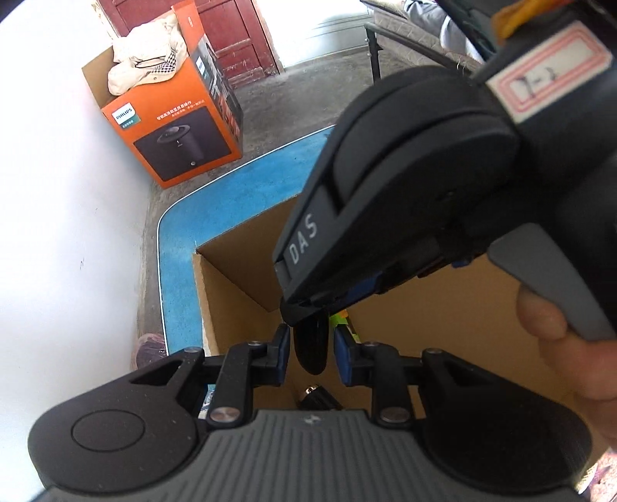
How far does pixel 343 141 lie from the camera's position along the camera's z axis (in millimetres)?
65

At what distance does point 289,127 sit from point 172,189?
0.603 meters

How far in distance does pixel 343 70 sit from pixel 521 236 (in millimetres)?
1722

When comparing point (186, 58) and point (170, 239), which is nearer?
point (170, 239)

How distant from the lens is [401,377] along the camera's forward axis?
7.8 centimetres

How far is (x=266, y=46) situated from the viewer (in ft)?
4.493

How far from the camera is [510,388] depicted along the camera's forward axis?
2.36 inches

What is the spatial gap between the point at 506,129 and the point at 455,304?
7.83 inches

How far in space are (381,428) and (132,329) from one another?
3.288ft

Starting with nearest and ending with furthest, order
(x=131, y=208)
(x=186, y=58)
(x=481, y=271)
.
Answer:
(x=481, y=271) → (x=186, y=58) → (x=131, y=208)

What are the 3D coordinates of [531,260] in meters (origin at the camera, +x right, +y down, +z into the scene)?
(0.071, -0.001, 0.072)

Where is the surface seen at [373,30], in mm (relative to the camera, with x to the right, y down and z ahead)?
(260, -950, 868)

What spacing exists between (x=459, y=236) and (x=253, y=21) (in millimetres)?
1831

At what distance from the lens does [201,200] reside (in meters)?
0.366

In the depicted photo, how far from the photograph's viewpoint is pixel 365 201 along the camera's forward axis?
0.200 ft

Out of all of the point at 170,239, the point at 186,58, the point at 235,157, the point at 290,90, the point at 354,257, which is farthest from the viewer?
the point at 290,90

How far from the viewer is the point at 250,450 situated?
0.049 m

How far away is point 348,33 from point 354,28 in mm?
55

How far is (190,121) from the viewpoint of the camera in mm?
948

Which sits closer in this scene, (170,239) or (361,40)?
(170,239)

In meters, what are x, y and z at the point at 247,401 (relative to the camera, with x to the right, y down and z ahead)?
(-0.016, 0.036, 0.068)

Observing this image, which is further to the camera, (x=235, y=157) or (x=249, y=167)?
(x=235, y=157)

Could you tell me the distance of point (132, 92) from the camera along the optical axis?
764 mm
